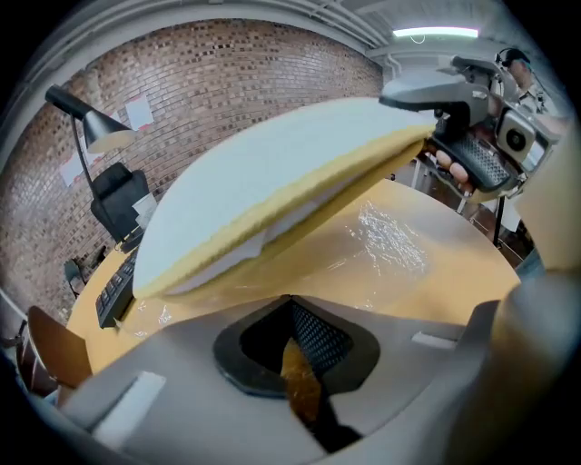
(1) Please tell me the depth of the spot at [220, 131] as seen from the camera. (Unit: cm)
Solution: Roughly 110.0cm.
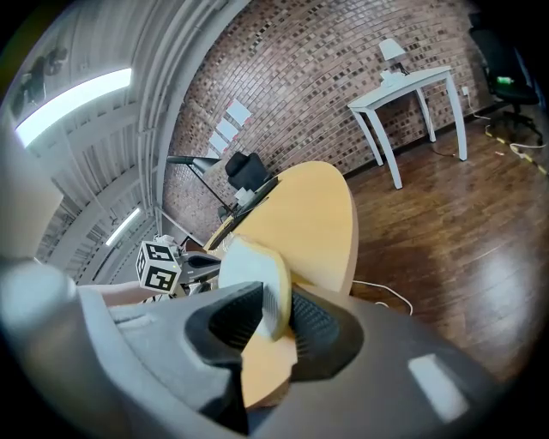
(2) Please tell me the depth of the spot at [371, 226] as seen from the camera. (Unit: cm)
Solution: Roughly 89.1cm.
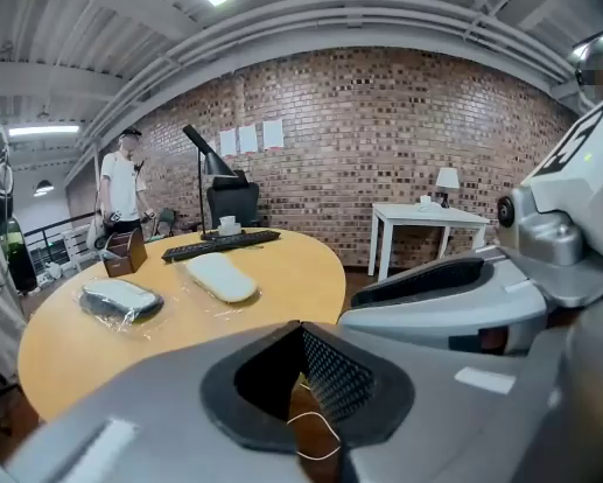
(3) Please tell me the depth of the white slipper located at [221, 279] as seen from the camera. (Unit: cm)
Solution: Roughly 35.4cm.
